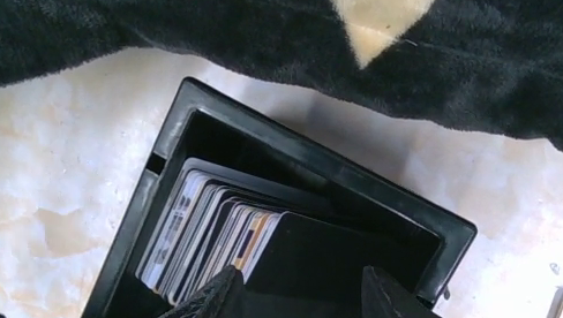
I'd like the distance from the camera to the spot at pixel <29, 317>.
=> 30.5 cm.
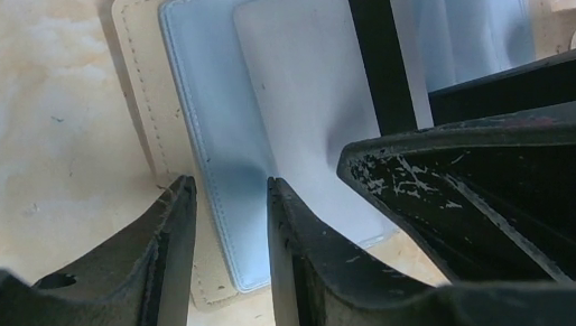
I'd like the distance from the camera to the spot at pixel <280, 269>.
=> 10.8 cm.
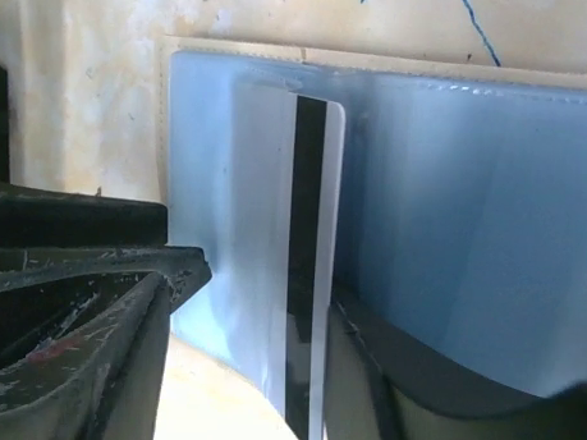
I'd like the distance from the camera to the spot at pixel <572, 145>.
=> 11.3 cm.
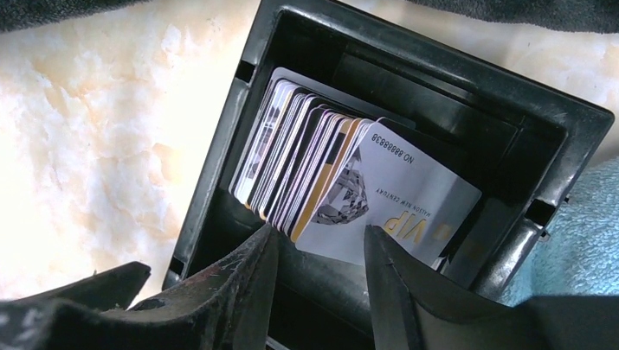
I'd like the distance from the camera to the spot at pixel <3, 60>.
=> 30.1 cm.
